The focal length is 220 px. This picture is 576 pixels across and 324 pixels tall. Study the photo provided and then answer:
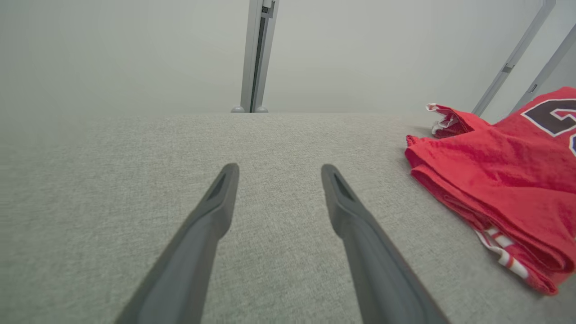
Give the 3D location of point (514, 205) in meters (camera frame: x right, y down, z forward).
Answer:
(0.207, 0.046, 0.190)

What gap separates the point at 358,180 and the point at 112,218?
0.676 ft

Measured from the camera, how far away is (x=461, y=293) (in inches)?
5.73

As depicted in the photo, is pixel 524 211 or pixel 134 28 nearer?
pixel 524 211

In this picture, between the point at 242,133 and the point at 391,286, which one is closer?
the point at 391,286

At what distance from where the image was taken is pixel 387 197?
21.1 centimetres

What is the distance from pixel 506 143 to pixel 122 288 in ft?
1.163

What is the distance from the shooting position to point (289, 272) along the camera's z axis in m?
0.135

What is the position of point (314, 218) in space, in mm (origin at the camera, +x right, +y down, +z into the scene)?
(22, 50, 173)

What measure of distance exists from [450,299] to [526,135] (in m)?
0.217

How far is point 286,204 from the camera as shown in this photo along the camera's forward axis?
0.179 metres

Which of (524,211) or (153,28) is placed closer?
(524,211)

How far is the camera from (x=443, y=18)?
0.684 metres

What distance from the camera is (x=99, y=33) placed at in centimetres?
41.3

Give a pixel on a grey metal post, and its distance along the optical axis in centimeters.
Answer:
[256,53], 56.2 centimeters

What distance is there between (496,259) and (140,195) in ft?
0.954

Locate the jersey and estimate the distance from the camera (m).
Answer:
[495, 180], 0.222 m

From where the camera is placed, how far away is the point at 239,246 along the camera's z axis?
14.2 cm

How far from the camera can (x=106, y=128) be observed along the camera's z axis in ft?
0.763
